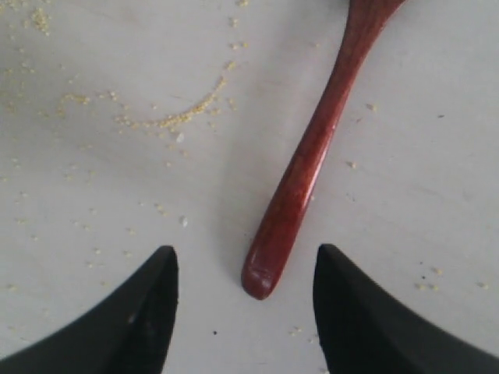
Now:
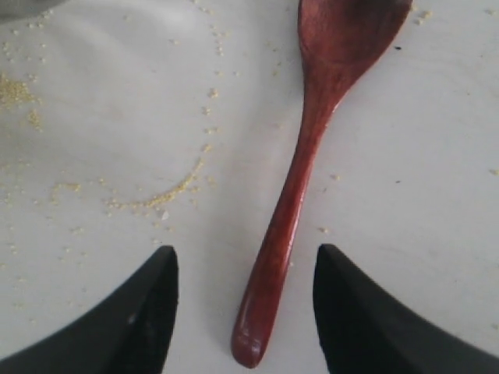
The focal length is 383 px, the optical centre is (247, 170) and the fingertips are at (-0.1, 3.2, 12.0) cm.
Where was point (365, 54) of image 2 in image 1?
out of view
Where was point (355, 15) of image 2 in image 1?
out of view
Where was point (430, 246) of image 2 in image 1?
[466, 189]
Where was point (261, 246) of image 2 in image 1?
[282, 178]
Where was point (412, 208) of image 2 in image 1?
[452, 146]
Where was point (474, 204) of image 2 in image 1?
out of view
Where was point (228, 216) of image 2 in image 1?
[249, 143]
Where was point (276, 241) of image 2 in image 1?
[300, 172]
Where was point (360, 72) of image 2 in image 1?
out of view
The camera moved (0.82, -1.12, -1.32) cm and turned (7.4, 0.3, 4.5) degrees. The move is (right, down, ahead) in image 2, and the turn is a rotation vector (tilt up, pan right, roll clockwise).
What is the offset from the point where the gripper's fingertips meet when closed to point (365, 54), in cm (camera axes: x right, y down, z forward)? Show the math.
Same point in image 1: out of view, so can't triangulate
Depth ≈ 15.2 cm
Right of the camera = (x − centre x) × depth ÷ focal length = (365 − 247) × 15.2 ÷ 383 = 4.7 cm
Down from the camera = (y − centre y) × depth ÷ focal length = (54 − 170) × 15.2 ÷ 383 = -4.6 cm
Offset = (right, down, depth) − fingertips = (4.7, -4.6, 15.2) − (-0.1, 3.2, 12.0) = (4.8, -7.8, 3.2) cm
Would the fingertips close on that exact spot? no
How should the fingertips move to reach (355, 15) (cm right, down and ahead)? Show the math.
Same point in image 1: out of view, so can't triangulate
Depth ≈ 15.1 cm
Right of the camera = (x − centre x) × depth ÷ focal length = (355 − 247) × 15.1 ÷ 383 = 4.3 cm
Down from the camera = (y − centre y) × depth ÷ focal length = (15 − 170) × 15.1 ÷ 383 = -6.1 cm
Offset = (right, down, depth) − fingertips = (4.3, -6.1, 15.1) − (-0.1, 3.2, 12.0) = (4.4, -9.3, 3.1) cm
Would the fingertips close on that exact spot? no
